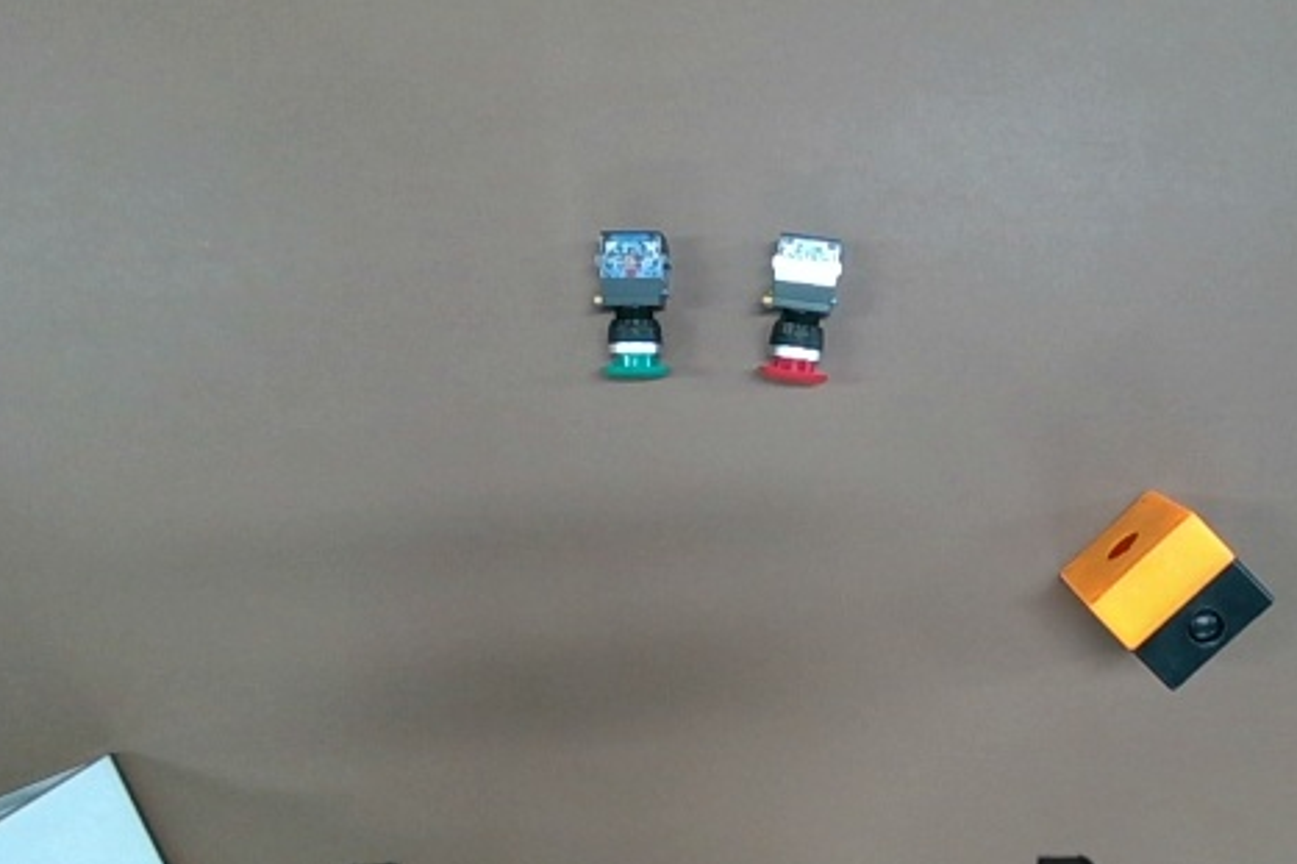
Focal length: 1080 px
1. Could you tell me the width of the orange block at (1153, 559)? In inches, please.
2.8 inches.
